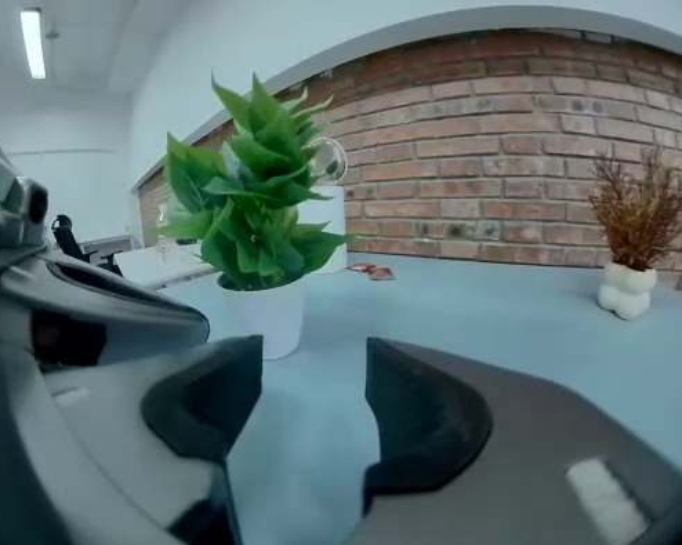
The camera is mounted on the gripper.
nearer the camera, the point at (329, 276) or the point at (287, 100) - the point at (329, 276)
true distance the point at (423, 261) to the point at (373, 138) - 0.406 meters
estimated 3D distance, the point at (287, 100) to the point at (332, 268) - 0.717 meters
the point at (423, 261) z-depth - 0.578 meters
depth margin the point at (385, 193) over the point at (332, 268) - 0.103 meters
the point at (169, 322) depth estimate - 0.083 meters
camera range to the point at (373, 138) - 0.573 meters
